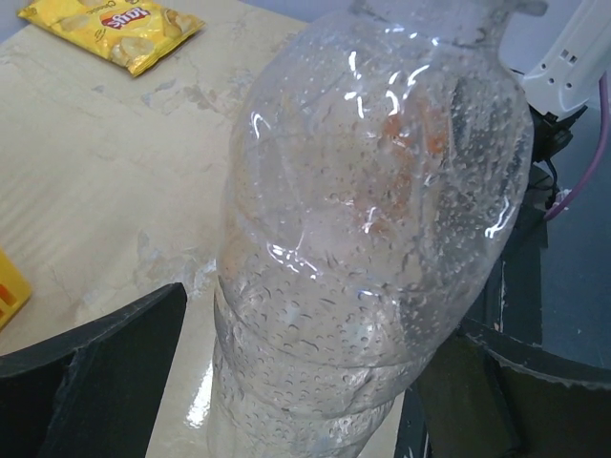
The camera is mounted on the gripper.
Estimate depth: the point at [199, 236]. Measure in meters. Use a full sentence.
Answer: The distance from the camera to the point at [199, 236] is 0.444 m.
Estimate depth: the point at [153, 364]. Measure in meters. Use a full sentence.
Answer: The distance from the camera to the point at [153, 364] is 0.117 m.
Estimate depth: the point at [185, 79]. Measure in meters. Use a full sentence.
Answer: The distance from the camera to the point at [185, 79] is 0.583 m.
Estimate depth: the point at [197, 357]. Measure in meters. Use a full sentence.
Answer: The distance from the camera to the point at [197, 357] is 0.373 m.
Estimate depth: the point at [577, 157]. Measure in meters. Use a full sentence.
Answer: The distance from the camera to the point at [577, 157] is 0.622 m.
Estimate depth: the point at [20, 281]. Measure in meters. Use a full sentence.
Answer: The distance from the camera to the point at [20, 281] is 0.351 m.
